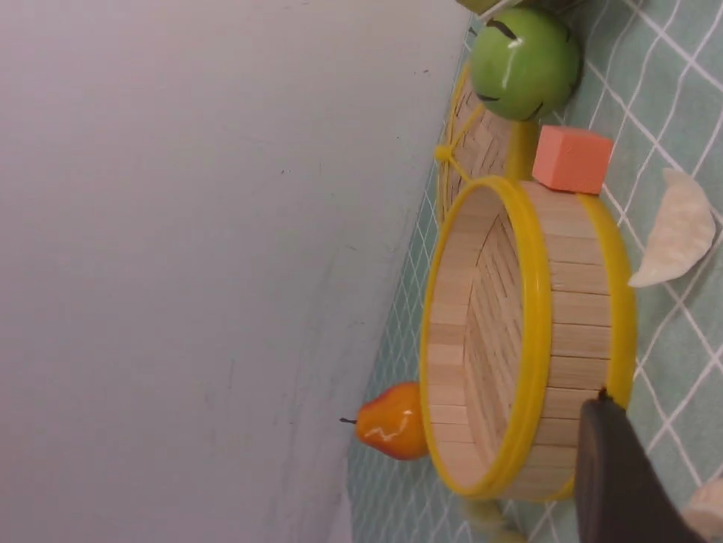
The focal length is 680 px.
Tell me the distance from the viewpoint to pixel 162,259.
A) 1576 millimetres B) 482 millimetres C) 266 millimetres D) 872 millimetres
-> D
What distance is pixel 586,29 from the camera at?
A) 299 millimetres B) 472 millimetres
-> B
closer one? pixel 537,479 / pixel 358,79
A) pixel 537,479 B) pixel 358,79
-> A
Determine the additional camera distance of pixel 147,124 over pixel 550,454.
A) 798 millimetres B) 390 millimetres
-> B
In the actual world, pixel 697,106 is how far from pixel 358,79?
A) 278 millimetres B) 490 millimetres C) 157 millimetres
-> B
